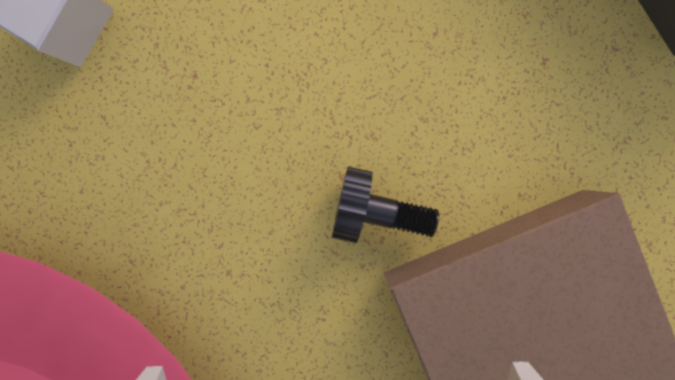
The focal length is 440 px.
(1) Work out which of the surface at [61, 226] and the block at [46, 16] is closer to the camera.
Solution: the block at [46, 16]
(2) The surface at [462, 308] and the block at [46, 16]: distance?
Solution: 7.2 inches
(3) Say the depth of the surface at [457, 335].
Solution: 6.4 inches
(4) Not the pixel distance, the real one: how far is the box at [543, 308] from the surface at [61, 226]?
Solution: 7.8 inches
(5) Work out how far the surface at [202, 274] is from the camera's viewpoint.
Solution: 7.4 inches
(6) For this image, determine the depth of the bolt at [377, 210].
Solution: 6.5 inches
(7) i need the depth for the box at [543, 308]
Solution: 6.4 inches
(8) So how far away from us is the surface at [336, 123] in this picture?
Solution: 7.2 inches
